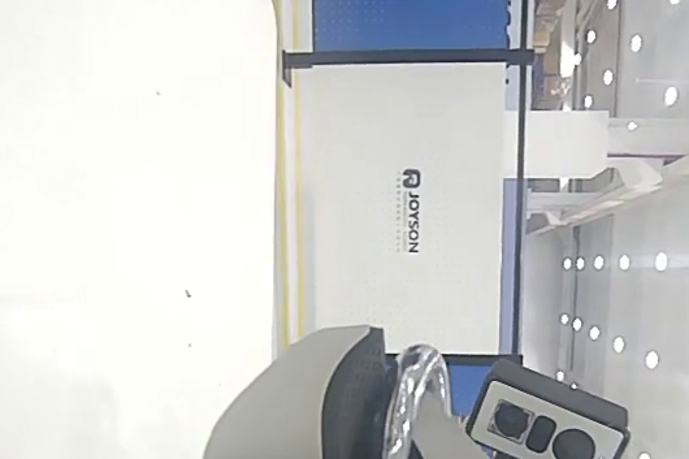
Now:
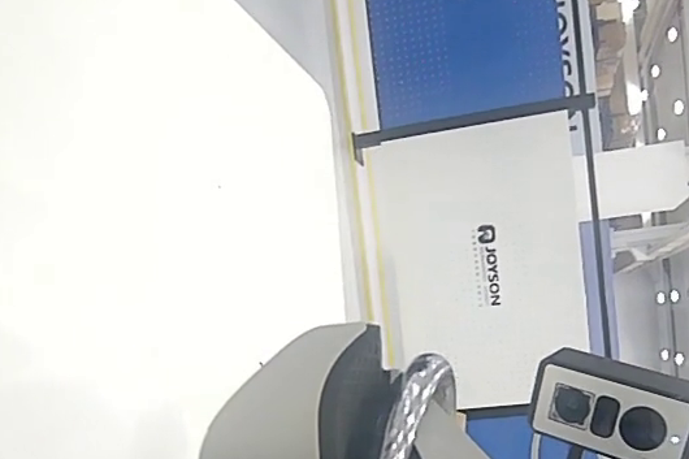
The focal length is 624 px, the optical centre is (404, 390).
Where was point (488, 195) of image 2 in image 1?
[416, 138]
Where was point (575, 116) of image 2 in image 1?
[511, 70]
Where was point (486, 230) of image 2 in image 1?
[412, 175]
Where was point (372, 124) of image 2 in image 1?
[305, 43]
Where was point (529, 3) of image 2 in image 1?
out of view
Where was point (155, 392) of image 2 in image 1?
[77, 315]
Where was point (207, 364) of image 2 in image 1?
[132, 289]
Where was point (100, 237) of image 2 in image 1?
[28, 136]
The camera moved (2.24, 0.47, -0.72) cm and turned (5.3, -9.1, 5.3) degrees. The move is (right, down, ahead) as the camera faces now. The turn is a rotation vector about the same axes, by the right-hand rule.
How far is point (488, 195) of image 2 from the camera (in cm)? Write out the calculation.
Match in image 1: (416, 138)
Lens distortion: small
Without the rotation = (416, 138) rotated by (-5.3, 9.1, -5.3) degrees = (494, 196)
Parallax in x = 494 − 488 = 6 px, too small to triangulate
Depth ≈ 312.2 cm
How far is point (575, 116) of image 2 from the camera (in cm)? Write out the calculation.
Match in image 1: (511, 70)
Lens distortion: small
Without the rotation = (511, 70) rotated by (-5.3, 9.1, -5.3) degrees = (582, 117)
Parallax in x = 582 − 575 = 7 px, too small to triangulate
Depth ≈ 302.1 cm
